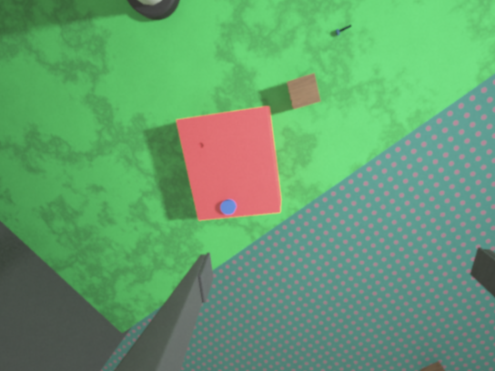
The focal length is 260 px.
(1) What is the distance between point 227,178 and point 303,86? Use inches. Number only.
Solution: 7.4
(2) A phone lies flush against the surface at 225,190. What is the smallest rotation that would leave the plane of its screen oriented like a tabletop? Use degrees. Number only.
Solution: 0
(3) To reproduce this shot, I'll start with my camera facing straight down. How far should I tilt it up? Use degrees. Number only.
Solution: 18
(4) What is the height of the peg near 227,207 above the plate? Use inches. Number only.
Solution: 0.4
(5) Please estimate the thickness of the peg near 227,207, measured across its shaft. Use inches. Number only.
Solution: 1.0
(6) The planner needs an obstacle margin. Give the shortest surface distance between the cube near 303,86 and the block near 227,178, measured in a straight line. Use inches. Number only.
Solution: 1.5
